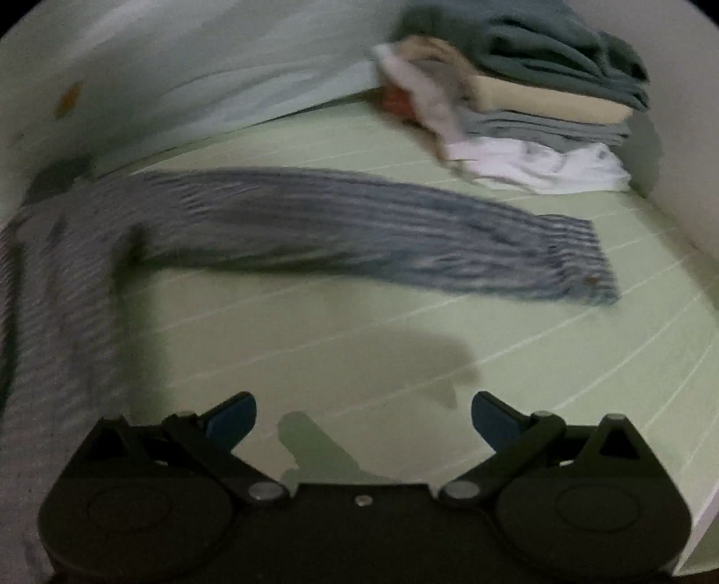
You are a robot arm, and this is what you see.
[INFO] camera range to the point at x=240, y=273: 22.2 centimetres.
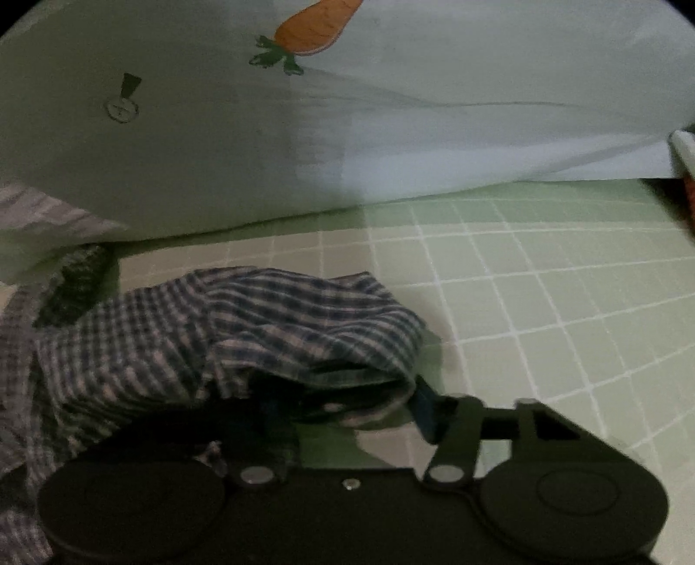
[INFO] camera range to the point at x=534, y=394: 15.8 centimetres.
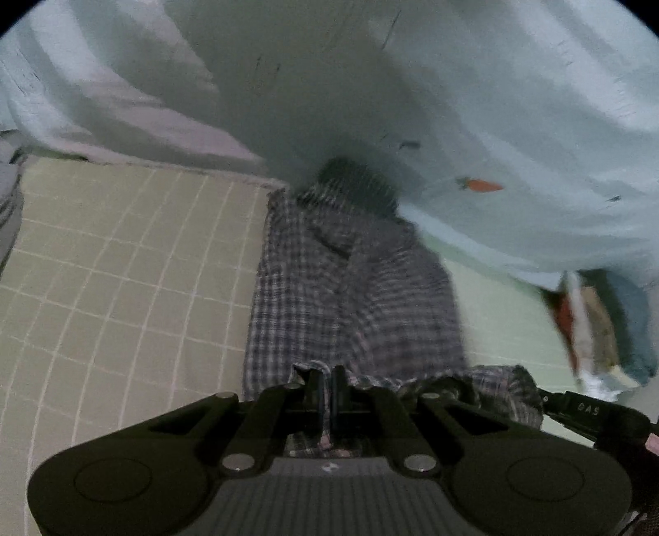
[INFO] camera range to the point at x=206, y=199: 35.0 centimetres.
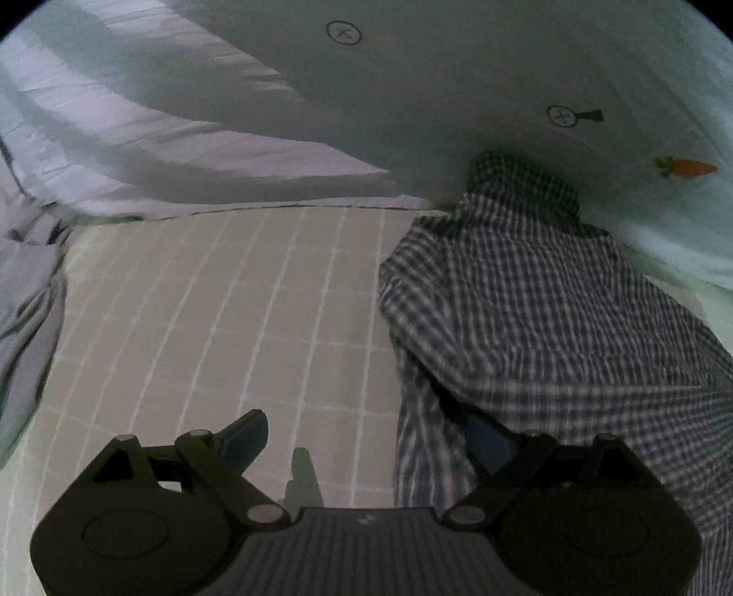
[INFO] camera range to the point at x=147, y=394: 19.5 centimetres.
